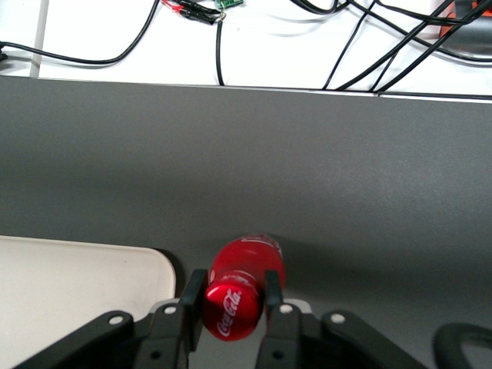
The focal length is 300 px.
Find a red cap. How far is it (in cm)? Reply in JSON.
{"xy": [233, 307], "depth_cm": 13.0}
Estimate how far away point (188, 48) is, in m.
0.35
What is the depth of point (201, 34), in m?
0.35
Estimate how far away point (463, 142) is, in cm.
30.9
